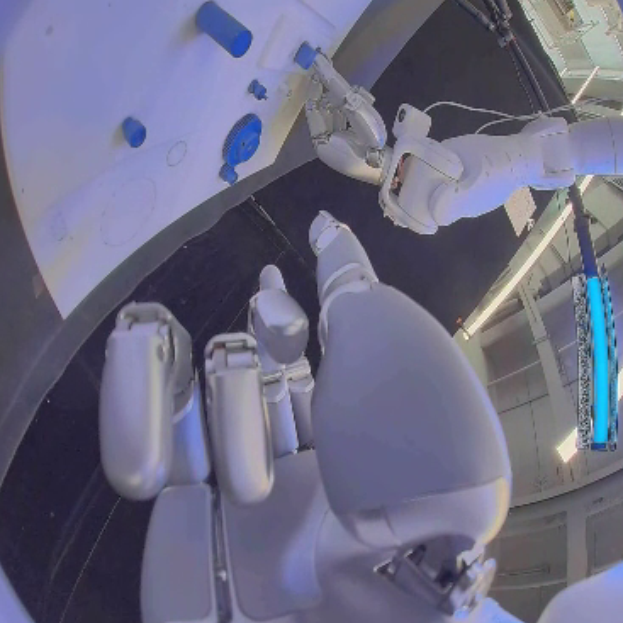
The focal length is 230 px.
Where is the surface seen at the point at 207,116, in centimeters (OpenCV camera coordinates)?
(-10.6, -15.3, 18.8)

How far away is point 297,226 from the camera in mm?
1143

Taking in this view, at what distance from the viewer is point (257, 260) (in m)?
1.10

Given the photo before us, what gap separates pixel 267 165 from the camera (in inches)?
17.00

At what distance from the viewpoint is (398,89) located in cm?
61.5

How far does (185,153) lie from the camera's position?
19.9 centimetres

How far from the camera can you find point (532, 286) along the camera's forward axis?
6.968 feet

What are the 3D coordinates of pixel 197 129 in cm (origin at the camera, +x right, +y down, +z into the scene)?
(-11.6, -14.2, 19.0)

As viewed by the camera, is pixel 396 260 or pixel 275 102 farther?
pixel 396 260

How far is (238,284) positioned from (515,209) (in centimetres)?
142.8

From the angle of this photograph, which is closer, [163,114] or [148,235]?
[163,114]

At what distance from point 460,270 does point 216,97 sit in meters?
1.20

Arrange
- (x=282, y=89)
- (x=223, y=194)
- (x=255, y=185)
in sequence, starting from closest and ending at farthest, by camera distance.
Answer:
(x=282, y=89) → (x=223, y=194) → (x=255, y=185)

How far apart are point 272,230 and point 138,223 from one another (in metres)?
1.01

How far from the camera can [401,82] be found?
603 mm

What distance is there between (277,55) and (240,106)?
0.06 metres

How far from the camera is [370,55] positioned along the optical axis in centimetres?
38.2

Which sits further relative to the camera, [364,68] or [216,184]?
[364,68]

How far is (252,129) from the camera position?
25.1 cm

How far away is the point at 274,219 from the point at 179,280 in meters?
0.53

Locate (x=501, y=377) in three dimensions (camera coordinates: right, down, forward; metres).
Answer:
(2.261, 0.650, 2.134)

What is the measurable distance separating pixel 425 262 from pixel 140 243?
113.1 centimetres

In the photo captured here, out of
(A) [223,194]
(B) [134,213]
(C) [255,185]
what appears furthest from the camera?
(C) [255,185]
